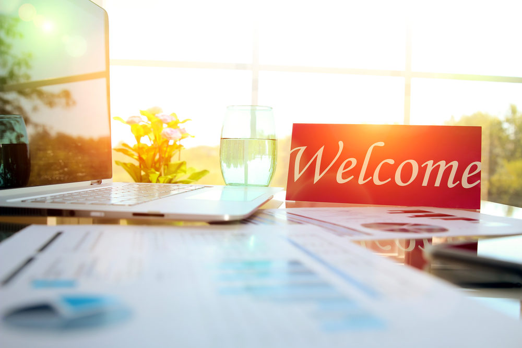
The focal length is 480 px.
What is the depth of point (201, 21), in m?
2.416
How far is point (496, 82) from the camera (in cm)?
259.9
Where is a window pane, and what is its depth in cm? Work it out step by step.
Location: (331, 98)
Edges: (259, 96), (403, 102)
Apparent size = √((403 - 259)² + (102 - 96)²) = 144 px
Physical size ≈ 76.9 cm
Distance from the camera = focal length × physical size / apparent size = 480 × 76.9 / 144 = 256.3 cm
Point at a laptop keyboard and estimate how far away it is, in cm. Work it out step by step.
Location: (117, 194)
Edges: (23, 200), (203, 186)
Apparent size = √((203 - 23)² + (200 - 186)²) = 181 px
Physical size ≈ 20.1 cm
Distance from the camera = focal length × physical size / apparent size = 480 × 20.1 / 181 = 53.3 cm
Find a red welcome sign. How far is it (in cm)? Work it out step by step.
Location: (385, 164)
Edges: (289, 163), (479, 167)
Apparent size = √((479 - 289)² + (167 - 163)²) = 190 px
Physical size ≈ 25.2 cm
Distance from the camera = focal length × physical size / apparent size = 480 × 25.2 / 190 = 63.7 cm
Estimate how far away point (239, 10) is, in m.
2.350
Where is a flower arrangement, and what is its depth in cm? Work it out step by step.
Location: (156, 149)
Edges: (135, 116), (178, 182)
Apparent size = √((178 - 135)² + (182 - 116)²) = 79 px
Physical size ≈ 16.7 cm
Distance from the camera = focal length × physical size / apparent size = 480 × 16.7 / 79 = 101.5 cm
